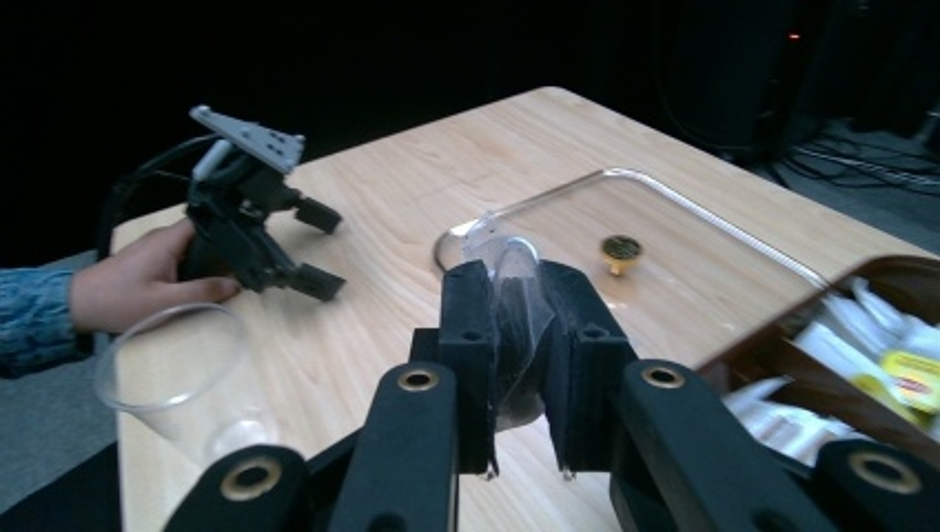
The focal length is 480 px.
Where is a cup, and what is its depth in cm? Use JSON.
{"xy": [174, 377], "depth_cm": 34.9}
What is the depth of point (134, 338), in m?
0.381
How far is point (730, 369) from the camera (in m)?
0.264
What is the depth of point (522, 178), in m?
0.526
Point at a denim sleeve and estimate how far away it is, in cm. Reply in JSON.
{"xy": [36, 333], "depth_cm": 33.9}
